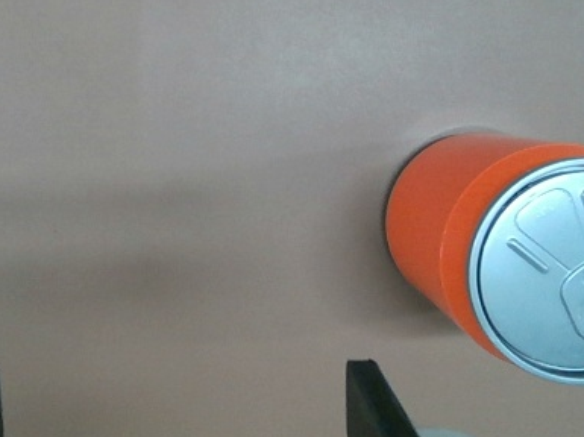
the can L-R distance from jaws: Right: 255 mm
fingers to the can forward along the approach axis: 249 mm
